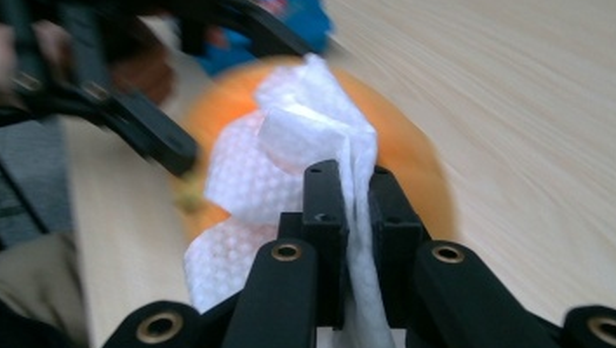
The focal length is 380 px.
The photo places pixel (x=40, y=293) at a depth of 31.3cm.
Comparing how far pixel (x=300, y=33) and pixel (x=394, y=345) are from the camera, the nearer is pixel (x=394, y=345).
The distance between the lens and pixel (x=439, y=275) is 6.3cm.
